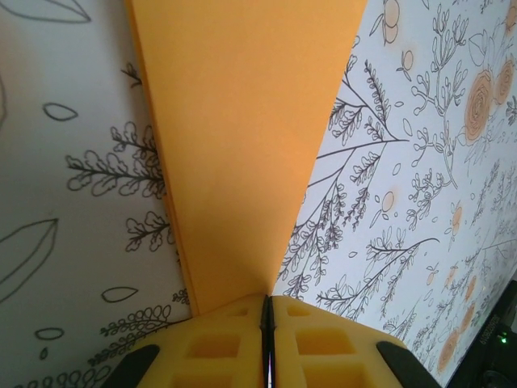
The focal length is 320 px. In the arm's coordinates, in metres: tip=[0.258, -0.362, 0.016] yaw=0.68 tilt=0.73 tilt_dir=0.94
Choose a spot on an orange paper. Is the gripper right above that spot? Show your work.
Orange paper: at (242, 121)
Where the gripper would land: (262, 306)
Offset right in the image ≈ -0.008 m
Offset up in the image ≈ 0.055 m
Image right, in the arm's axes = (cos(yaw), sin(yaw)) = (cos(0.68), sin(0.68)) = (0.778, 0.629)
Image up, in the arm's axes = (-sin(yaw), cos(yaw)) = (-0.629, 0.778)
Move = offset right · image right + offset up · image up = -0.008 · (0.778, 0.629) + 0.055 · (-0.629, 0.778) = (-0.041, 0.038) m
Target = tip + move = (0.258, -0.362) + (-0.041, 0.038) = (0.217, -0.324) m
Length of the move = √((-0.041)² + 0.038²) = 0.056 m
Lined up (within 0.02 m)? 0.056 ≥ 0.02, so no
